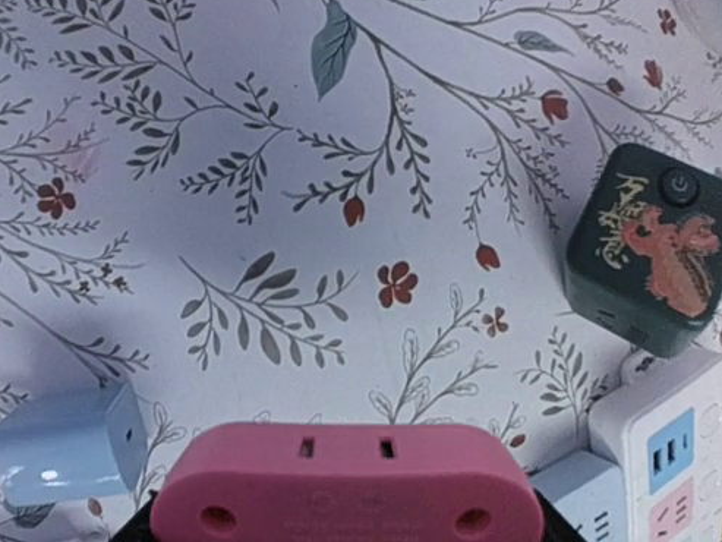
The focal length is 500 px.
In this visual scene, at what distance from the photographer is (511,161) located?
0.637ft

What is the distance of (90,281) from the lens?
156mm

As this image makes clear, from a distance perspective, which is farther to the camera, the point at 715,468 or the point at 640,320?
the point at 715,468

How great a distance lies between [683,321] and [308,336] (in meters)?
0.128

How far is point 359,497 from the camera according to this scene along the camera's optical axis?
0.069 metres

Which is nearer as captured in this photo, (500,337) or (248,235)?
(248,235)

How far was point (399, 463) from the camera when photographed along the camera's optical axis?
0.238 ft

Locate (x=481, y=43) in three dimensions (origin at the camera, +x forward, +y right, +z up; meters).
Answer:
(0.188, 0.050, 0.094)

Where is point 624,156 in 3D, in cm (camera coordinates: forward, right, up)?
(15.8, 9.4, 4.0)

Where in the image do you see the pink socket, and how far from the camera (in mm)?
(346,522), 70 mm

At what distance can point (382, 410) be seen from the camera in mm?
186

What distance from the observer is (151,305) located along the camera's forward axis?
163 millimetres

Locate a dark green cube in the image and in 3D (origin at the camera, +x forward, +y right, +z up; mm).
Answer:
(656, 246), at (144, 96, 8)

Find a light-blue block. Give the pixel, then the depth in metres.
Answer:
(63,441), 0.118 metres

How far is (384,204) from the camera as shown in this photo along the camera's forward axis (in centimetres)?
18.1

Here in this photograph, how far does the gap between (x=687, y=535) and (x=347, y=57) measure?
0.288m

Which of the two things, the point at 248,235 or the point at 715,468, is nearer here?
the point at 248,235

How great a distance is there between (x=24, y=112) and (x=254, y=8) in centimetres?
9.3

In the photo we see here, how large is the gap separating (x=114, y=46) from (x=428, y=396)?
0.178 m

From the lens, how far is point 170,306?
16.4cm
